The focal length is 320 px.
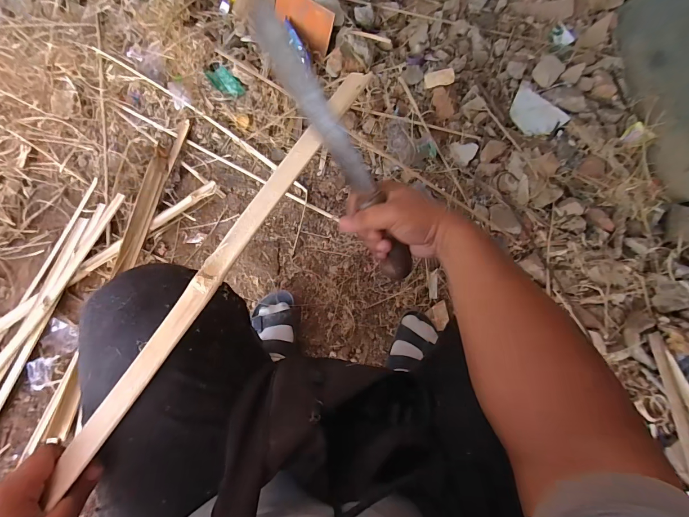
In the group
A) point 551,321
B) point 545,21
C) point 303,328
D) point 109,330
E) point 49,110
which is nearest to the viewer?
point 551,321

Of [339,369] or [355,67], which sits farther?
[355,67]

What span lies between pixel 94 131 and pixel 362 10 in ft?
2.749

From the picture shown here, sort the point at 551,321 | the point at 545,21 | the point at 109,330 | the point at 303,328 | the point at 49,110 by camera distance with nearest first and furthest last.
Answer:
the point at 551,321, the point at 109,330, the point at 303,328, the point at 49,110, the point at 545,21

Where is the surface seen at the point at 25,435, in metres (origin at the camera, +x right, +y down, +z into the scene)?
(-0.684, 0.379, 0.689)

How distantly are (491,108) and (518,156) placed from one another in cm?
16.6

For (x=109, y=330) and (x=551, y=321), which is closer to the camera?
(x=551, y=321)

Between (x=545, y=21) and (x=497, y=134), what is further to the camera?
(x=545, y=21)

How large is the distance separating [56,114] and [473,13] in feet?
4.169

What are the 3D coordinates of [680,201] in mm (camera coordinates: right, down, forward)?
(857, -146, 820)

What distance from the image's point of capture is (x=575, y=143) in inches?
35.57

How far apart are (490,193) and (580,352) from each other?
0.680 meters

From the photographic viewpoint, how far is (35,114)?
85.8 centimetres

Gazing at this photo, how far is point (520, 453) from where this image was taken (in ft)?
0.862

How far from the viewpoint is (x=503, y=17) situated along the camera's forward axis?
3.377 feet

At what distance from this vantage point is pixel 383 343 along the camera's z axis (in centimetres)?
75.6

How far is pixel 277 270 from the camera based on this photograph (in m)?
0.796

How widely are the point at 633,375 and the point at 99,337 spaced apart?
95.8 cm

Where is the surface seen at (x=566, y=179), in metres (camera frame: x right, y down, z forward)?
(0.594, -0.210, 0.860)

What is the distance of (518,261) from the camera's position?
797 millimetres

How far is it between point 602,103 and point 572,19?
32.7 centimetres

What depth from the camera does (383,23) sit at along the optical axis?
0.986 m

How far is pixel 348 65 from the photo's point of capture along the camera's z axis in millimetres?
892
